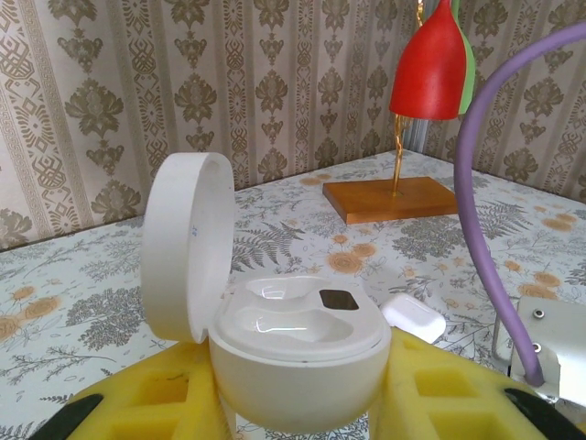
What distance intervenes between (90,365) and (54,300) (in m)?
0.111

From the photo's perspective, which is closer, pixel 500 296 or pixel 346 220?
pixel 500 296

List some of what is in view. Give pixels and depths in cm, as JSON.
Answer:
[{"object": "charging case", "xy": [298, 361], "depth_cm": 6.0}]

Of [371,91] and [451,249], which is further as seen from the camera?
[371,91]

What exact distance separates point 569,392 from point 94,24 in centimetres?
56.3

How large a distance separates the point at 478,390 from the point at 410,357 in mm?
13

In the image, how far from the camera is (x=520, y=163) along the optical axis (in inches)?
29.33

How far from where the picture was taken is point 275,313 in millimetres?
75

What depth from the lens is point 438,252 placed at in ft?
1.558

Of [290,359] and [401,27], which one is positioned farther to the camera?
[401,27]

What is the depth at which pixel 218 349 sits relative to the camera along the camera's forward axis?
67 millimetres

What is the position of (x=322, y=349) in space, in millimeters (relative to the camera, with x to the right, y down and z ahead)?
(5, 22, 62)

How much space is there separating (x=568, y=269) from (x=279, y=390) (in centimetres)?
52.0

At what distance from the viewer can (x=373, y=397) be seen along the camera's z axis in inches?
2.72

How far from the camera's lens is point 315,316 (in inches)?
2.99

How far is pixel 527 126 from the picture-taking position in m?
0.715

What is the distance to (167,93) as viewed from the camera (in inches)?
20.22

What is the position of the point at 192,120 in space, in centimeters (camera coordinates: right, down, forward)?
(-16.1, -15.5, 55.2)
